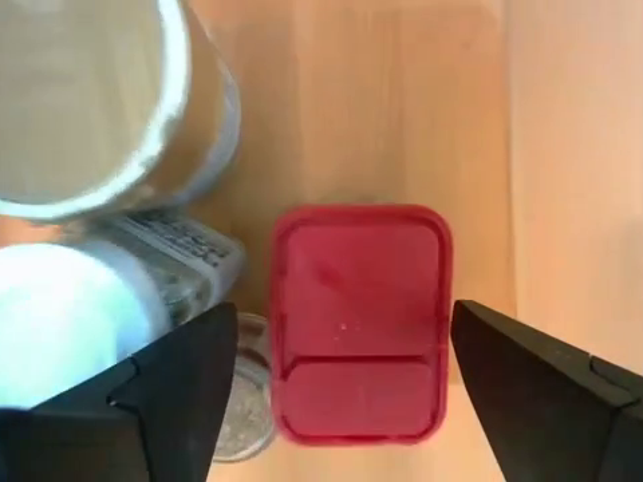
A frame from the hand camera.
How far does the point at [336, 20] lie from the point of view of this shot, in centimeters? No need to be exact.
18 centimeters

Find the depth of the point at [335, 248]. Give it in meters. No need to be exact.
0.10 meters

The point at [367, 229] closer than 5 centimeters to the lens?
no

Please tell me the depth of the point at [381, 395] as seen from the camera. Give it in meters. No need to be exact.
0.11 meters

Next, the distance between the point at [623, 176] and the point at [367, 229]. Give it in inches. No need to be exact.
6 inches

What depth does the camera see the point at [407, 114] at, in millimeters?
183 millimeters

